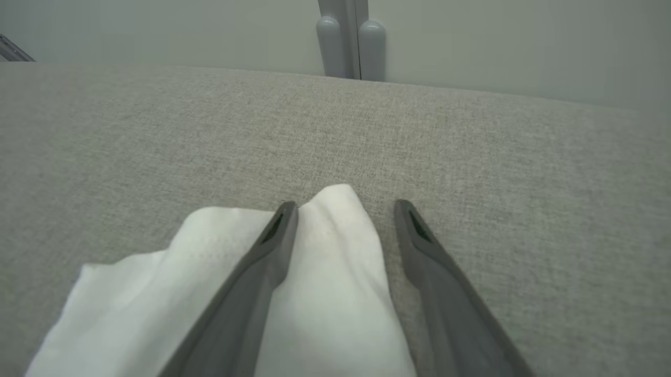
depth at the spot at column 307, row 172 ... 12.6 cm
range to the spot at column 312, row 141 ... 13.6 cm
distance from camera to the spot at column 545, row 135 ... 12.5 cm
